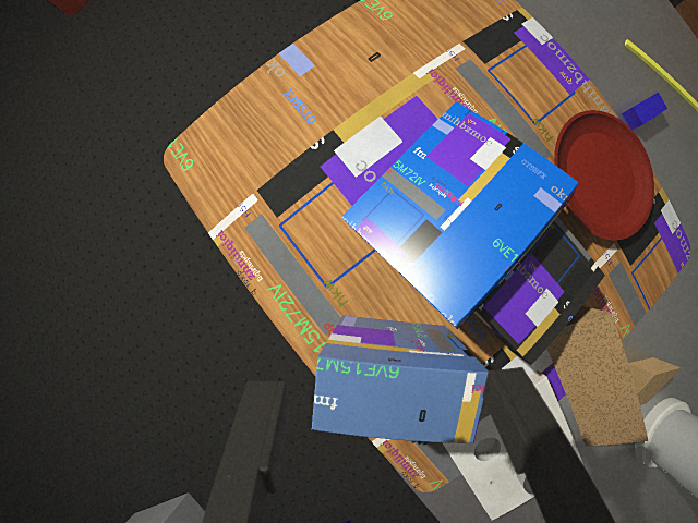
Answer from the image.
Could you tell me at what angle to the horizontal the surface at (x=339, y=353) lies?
90°.
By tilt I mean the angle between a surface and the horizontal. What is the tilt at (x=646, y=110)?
0°.
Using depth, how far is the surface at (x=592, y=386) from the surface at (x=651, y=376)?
6.9 cm.
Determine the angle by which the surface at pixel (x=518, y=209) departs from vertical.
66°.
